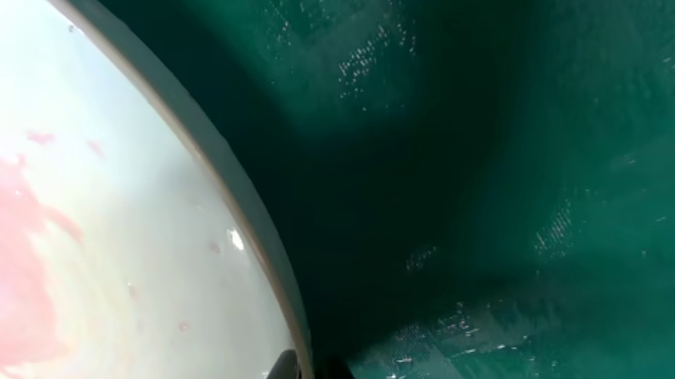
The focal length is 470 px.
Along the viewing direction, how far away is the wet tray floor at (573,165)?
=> 7.3 centimeters
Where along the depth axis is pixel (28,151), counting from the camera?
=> 8.6 centimeters
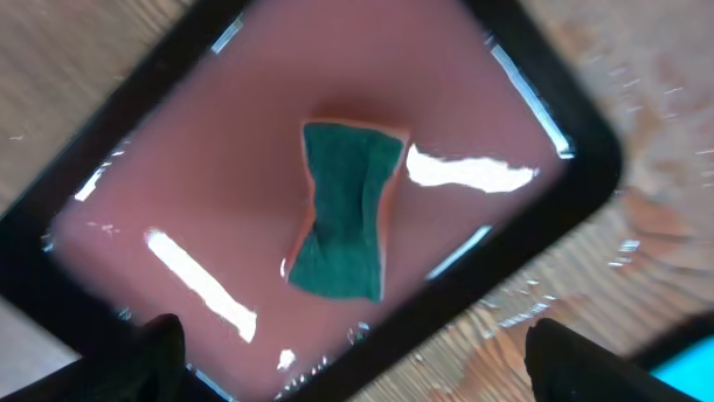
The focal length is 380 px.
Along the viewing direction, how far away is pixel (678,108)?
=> 20.1 centimeters
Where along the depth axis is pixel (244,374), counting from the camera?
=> 24.0 centimeters
